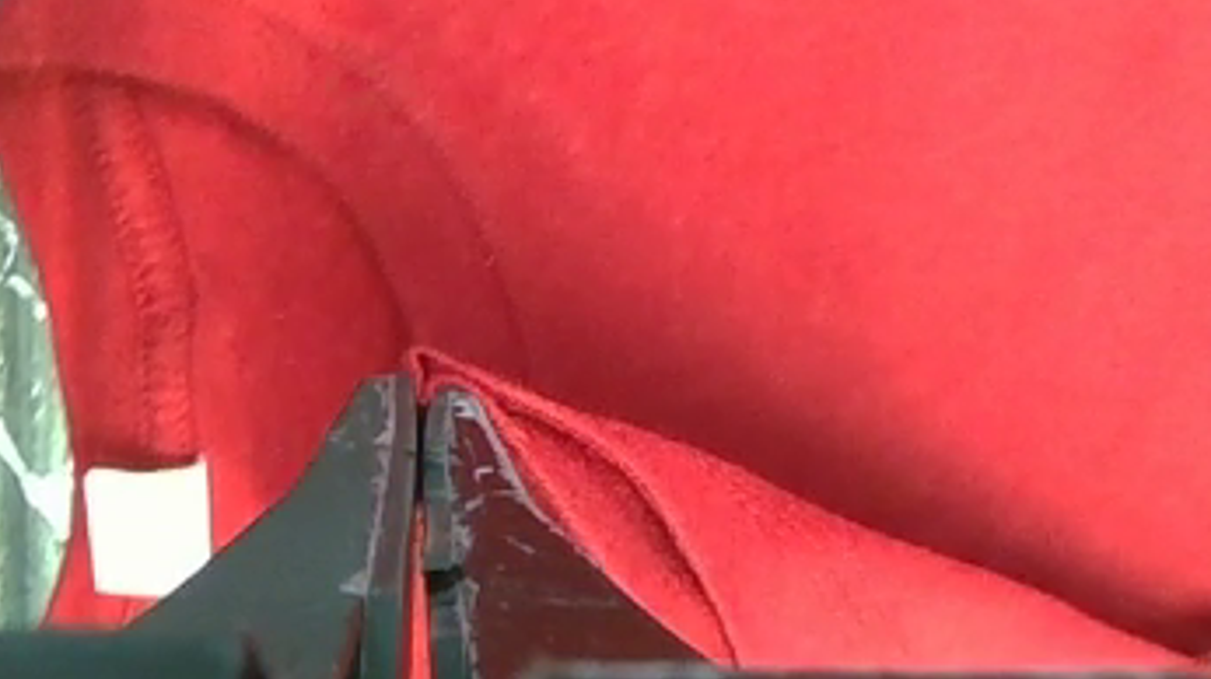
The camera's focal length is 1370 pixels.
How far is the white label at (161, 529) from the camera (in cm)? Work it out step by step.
True size ≈ 2.2 cm
Opposite edges: (88, 537), (207, 525)
Apparent size = √((207 − 88)² + (537 − 525)²) = 120 px
Depth = focal length × true size / apparent size = 1370 × 2.2 / 120 = 25.1 cm
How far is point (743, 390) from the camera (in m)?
0.27
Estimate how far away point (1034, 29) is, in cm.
26.6
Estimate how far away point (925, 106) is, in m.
0.27
